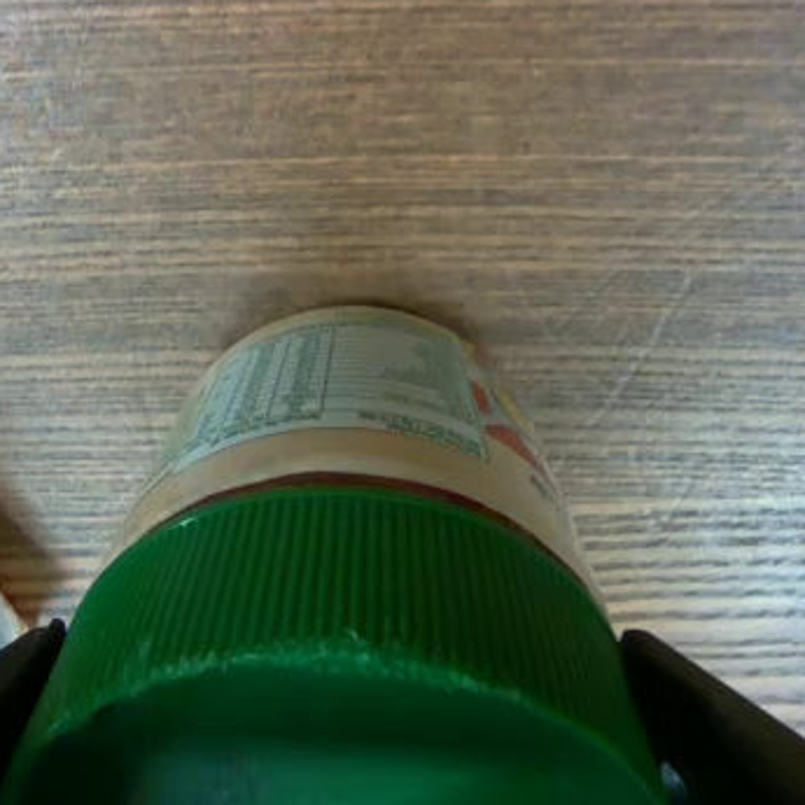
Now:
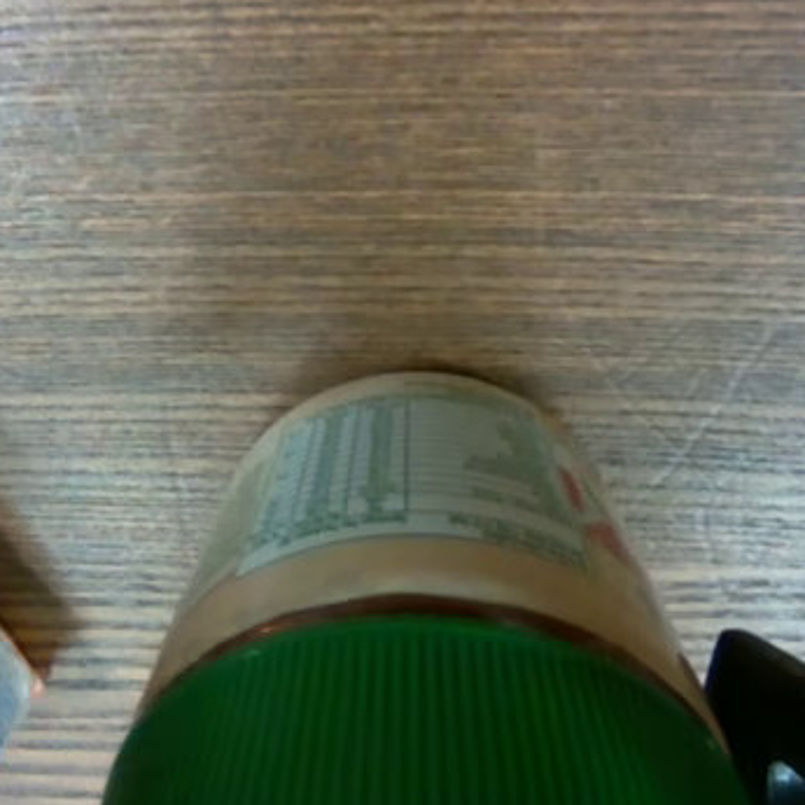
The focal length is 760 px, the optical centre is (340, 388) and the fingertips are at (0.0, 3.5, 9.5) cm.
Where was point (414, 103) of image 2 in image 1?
[359, 75]
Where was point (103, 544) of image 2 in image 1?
[84, 497]
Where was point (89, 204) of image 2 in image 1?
[61, 174]
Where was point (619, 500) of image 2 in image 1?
[558, 439]
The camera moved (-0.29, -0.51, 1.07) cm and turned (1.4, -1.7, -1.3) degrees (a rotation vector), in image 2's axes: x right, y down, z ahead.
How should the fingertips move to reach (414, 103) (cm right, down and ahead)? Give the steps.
Same point in image 1: (359, 75)
Lens distortion: small
With the camera's turn undone = (359, 75) rotated by (-1.4, 1.7, 1.3) degrees = (388, 97)
Parallax in x = 388 - 414 = -26 px
Pixels from centre = 388 - 340 = 48 px
Depth = (focal length · move right - pixels from centre · move ahead) / parallax = (760 · (-0.29) - 48 · 1.07) / (-26) = (-220.4 - 51.36) / (-26) = -271.76 / (-26) = 10.5 cm
Right of the camera = (x - centre x) · depth / focal length = (414 - 340) · 10.5 / 760 = 1.0 cm
Down from the camera = (y - centre y) · depth / focal length = (103 - 388) · 10.5 / 760 = -3.9 cm
Offset = (right, down, depth) - fingertips = (1.0, -3.9, 10.5) - (0.0, 3.5, 9.5) = (1.0, -7.4, 1.0) cm
Between the fingers? no
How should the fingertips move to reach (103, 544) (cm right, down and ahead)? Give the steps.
Same point in image 1: (84, 497)
Lens distortion: small
With the camera's turn undone = (84, 497) rotated by (-1.4, 1.7, 1.3) degrees = (105, 509)
Parallax in y = 509 - 544 = -35 px
Pixels from centre = 509 - 388 = 121 px
Depth = (focal length · move down - pixels from centre · move ahead) / parallax = (760 · (-0.51) - 121 · 1.07) / (-35) = (-387.6 - 129.47) / (-35) = -517.07 / (-35) = 14.8 cm
Right of the camera = (x - centre x) · depth / focal length = (103 - 340) · 14.8 / 760 = -4.6 cm
Down from the camera = (y - centre y) · depth / focal length = (544 - 388) · 14.8 / 760 = 3.0 cm
Offset = (right, down, depth) - fingertips = (-4.6, 3.0, 14.8) - (0.0, 3.5, 9.5) = (-4.6, -0.5, 5.3) cm
Between the fingers? no
